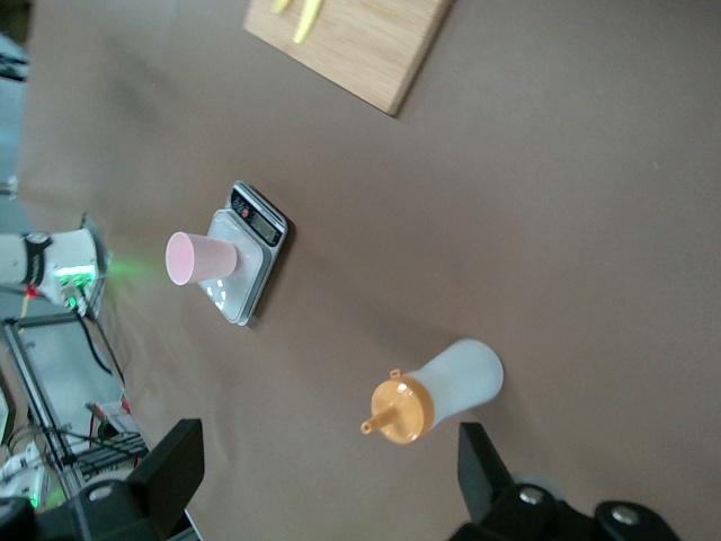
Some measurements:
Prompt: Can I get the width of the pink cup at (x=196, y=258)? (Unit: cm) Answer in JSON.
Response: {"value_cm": 6.4}

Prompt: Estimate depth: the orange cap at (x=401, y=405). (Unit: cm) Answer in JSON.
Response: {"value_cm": 36.2}

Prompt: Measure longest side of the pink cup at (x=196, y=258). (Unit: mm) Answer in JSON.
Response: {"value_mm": 103}

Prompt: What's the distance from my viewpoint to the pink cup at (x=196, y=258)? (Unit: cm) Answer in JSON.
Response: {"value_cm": 61.3}

